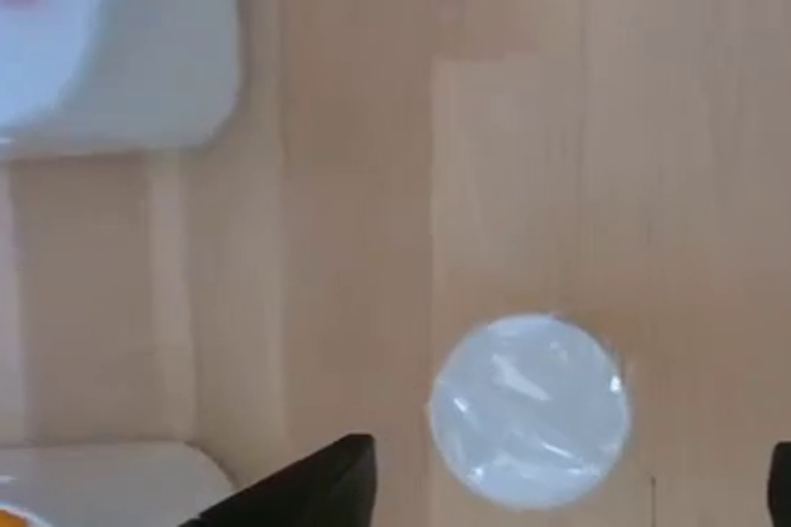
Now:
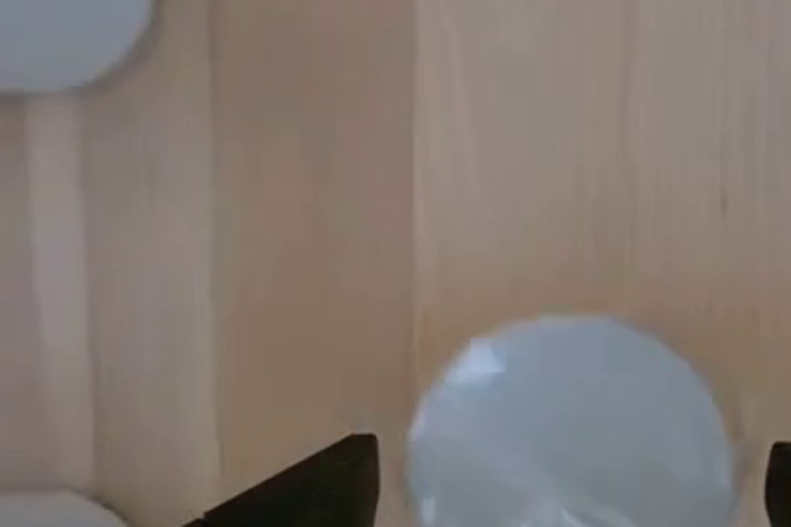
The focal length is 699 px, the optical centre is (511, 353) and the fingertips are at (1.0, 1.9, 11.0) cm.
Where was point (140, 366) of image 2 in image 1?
[230, 351]
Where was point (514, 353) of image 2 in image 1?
[498, 342]
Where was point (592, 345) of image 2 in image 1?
[549, 336]
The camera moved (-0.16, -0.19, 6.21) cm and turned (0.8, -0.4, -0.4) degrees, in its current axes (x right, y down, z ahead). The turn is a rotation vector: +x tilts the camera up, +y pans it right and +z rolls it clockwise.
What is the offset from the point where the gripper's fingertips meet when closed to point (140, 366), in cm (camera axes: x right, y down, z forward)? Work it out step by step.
In image 1: (230, 351)
Lens distortion: small
Corrected for the turn = (230, 351) rotated by (-0.8, 0.4, 0.4) degrees = (236, 359)
Shift in x = 236 - 140 = 96 px
Pixels from centre = 236 - 511 = -275 px
Depth = (focal length * move right - pixels from centre * move ahead) / shift = (699 * (-0.16) - (-275) * 6.21) / 96 = (-111.84 - (-1707.75)) / 96 = 1595.91 / 96 = 16.6 cm
Right of the camera = (x - centre x) * depth / focal length = (140 - 511) * 16.6 / 699 = -8.8 cm
Down from the camera = (y - centre y) * depth / focal length = (366 - 353) * 16.6 / 699 = 0.3 cm
From the fingertips = (right, down, depth) - fingertips = (-8.8, 0.3, 16.6) - (1.0, 1.9, 11.0) = (-9.8, -1.6, 5.6) cm
Between the fingers? no
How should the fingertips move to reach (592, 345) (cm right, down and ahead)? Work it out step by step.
In image 1: (549, 336)
Lens distortion: small
Corrected for the turn = (549, 336) rotated by (-0.8, 0.4, 0.4) degrees = (554, 346)
Shift in x = 554 - 592 = -38 px
Pixels from centre = 554 - 511 = 43 px
Depth = (focal length * move right - pixels from centre * move ahead) / shift = (699 * (-0.16) - 43 * 6.21) / (-38) = (-111.84 - 267.03) / (-38) = -378.87 / (-38) = 10.0 cm
Right of the camera = (x - centre x) * depth / focal length = (592 - 511) * 10.0 / 699 = 1.2 cm
Down from the camera = (y - centre y) * depth / focal length = (345 - 353) * 10.0 / 699 = -0.1 cm
From the fingertips = (right, down, depth) - fingertips = (1.2, -0.1, 10.0) - (1.0, 1.9, 11.0) = (0.2, -2.0, -1.0) cm
Between the fingers? no
